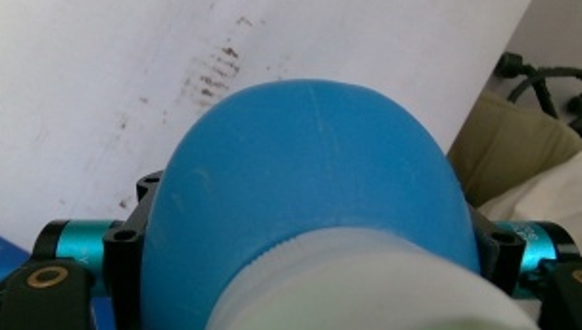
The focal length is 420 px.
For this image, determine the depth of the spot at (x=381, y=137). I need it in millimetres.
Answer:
99 millimetres.
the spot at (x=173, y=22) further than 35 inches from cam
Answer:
No.
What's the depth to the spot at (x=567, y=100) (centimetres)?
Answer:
124.1 centimetres.
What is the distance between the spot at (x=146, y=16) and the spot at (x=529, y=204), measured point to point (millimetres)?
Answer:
491 millimetres.
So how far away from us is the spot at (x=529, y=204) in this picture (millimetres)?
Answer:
534 millimetres.
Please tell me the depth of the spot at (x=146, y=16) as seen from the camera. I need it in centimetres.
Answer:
39.9 centimetres.
